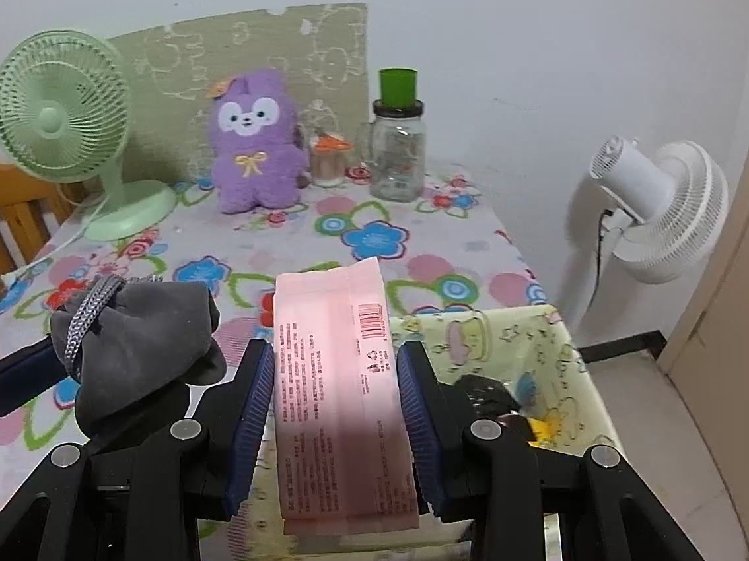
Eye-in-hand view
Operator: If the green fan is ranked as less distant from the camera than the purple plush, is that ranking wrong or correct?
Robot: correct
Operator: If the robot grabbed the green fan when it meant to grab the purple plush, did it err to the left or right?
Robot: left
Operator: Does moving the green fan a short way to the right in the image take it farther from the purple plush?
Robot: no
Operator: Moving the purple plush and the green fan only sideways so that one eclipses the other as seen from the camera, which does the eclipsing, the green fan or the purple plush?
Robot: the green fan
